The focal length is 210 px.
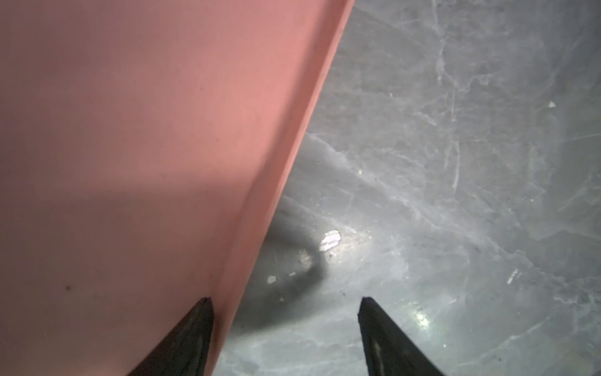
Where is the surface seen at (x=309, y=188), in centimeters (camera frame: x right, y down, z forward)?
(0.9, 0.0, 10.5)

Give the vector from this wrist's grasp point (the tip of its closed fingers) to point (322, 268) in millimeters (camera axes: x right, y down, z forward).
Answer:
(16, -11, 16)

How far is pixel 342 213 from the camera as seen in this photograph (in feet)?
0.363

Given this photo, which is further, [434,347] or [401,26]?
[434,347]

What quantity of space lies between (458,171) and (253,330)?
0.466ft

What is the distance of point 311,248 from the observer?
10.8cm

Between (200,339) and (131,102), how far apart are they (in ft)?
0.313

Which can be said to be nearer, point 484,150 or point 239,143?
point 239,143

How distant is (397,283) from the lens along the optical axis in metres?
0.123

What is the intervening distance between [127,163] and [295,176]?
0.072 meters

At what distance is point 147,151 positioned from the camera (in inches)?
3.55

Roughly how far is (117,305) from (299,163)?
100 millimetres

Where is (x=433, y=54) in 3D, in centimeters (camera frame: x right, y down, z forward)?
(7.7, -6.8, 11.3)

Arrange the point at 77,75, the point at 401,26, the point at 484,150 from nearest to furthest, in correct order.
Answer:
the point at 77,75 → the point at 401,26 → the point at 484,150

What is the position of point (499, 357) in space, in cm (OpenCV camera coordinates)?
(15.0, 11.3, 15.0)

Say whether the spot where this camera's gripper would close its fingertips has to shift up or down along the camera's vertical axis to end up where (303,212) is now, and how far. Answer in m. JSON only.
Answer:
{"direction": "up", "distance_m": 0.040}

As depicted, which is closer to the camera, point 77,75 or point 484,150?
point 77,75

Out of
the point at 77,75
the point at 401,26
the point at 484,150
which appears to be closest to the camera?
the point at 77,75

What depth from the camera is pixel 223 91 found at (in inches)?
3.67

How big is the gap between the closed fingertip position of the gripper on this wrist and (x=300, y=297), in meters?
0.016

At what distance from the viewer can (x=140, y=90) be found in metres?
0.087

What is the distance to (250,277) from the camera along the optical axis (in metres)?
0.102

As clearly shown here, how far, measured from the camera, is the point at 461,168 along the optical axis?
0.125m

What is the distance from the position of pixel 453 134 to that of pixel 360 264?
0.290ft

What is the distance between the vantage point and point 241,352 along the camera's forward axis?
0.348ft

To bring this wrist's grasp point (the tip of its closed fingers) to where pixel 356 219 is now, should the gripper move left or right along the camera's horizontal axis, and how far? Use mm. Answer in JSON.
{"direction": "right", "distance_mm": 35}

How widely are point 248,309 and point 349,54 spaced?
12.7 cm
